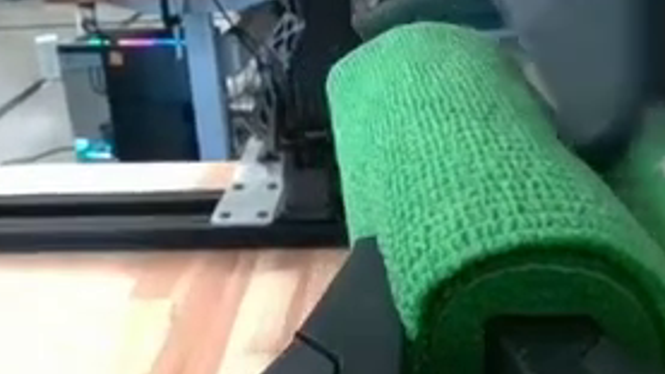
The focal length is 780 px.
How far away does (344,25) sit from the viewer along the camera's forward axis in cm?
55.4

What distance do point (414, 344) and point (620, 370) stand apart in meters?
0.020

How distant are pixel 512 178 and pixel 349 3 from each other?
18.64 inches

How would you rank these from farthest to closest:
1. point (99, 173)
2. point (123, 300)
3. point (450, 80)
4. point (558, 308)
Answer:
1. point (99, 173)
2. point (123, 300)
3. point (450, 80)
4. point (558, 308)

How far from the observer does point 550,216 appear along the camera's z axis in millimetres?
82

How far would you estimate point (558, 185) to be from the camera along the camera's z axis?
90 mm

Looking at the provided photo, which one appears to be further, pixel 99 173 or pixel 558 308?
pixel 99 173

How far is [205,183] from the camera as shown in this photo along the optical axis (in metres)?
0.722

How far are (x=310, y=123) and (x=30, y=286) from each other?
9.75 inches

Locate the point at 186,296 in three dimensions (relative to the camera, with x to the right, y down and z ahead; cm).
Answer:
(-10.6, 7.9, 57.7)

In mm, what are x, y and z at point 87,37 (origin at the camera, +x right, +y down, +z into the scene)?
(-762, -469, 2415)

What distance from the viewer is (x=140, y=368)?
1.651 ft

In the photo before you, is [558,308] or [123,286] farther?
[123,286]

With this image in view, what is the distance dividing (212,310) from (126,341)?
0.062 metres

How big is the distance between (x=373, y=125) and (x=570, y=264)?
0.154 ft

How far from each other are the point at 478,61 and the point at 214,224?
20.36 inches

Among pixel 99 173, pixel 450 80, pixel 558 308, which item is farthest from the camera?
pixel 99 173

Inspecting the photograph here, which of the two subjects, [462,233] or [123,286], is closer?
[462,233]

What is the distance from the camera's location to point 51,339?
0.538m

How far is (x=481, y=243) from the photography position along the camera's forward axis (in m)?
0.079

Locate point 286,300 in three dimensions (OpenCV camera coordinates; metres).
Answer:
(-0.032, 0.080, 0.560)

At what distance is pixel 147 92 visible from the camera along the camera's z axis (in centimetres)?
241.9

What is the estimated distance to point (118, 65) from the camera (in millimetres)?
2417
